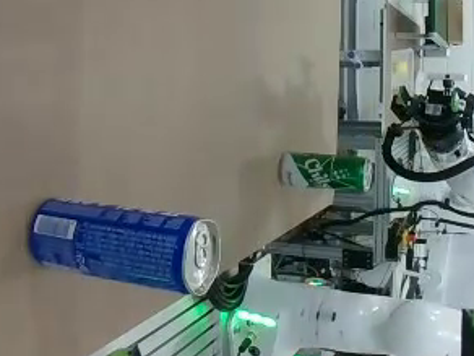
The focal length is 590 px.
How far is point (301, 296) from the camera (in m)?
1.04
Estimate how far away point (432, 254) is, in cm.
294.9
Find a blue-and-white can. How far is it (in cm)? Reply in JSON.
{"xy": [166, 251], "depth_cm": 35.8}
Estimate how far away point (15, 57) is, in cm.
37.3
